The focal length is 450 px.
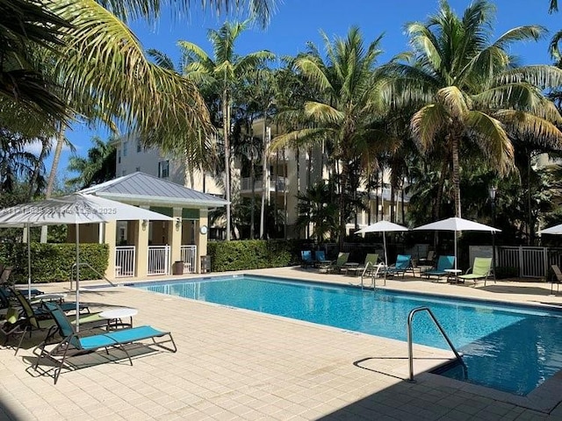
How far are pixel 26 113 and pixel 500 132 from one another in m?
16.1

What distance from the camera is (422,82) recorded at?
1956cm

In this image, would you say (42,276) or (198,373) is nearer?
(198,373)

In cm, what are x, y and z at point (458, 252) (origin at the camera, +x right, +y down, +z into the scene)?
(832, 195, 2120)

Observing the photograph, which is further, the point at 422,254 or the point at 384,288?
the point at 422,254

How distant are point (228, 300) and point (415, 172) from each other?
26.8 m

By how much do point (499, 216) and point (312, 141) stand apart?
42.6ft

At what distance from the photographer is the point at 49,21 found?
3.52 meters

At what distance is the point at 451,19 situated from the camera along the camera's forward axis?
62.2ft

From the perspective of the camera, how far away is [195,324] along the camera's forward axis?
9.49 meters

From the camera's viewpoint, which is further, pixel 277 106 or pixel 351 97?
pixel 277 106

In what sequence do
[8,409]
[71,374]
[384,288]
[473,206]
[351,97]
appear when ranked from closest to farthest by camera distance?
[8,409] → [71,374] → [384,288] → [351,97] → [473,206]

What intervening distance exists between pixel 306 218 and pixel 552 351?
1918 centimetres

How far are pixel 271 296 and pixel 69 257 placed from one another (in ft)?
26.4

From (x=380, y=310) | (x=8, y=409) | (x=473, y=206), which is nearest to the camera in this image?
(x=8, y=409)

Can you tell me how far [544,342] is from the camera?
9078 millimetres

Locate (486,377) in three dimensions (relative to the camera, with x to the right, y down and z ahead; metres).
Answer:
(3.03, 2.47, 6.69)

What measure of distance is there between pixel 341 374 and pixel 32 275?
14.6 meters

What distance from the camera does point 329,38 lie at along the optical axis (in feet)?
79.6

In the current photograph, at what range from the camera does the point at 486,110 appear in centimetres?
2006

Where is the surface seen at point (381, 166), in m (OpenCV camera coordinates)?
(6.70, -2.96, 30.22)

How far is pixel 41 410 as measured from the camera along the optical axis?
4.67 meters

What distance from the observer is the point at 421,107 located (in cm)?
2042
